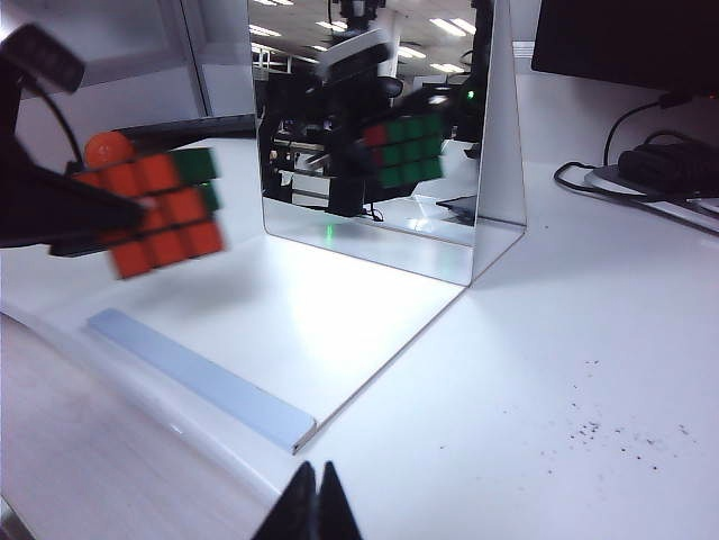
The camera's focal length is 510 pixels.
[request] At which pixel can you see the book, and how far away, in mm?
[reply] No book in view, so I can't say.
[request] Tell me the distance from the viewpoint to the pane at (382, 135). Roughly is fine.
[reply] 324 millimetres
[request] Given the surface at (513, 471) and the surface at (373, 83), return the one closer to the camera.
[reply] the surface at (513, 471)
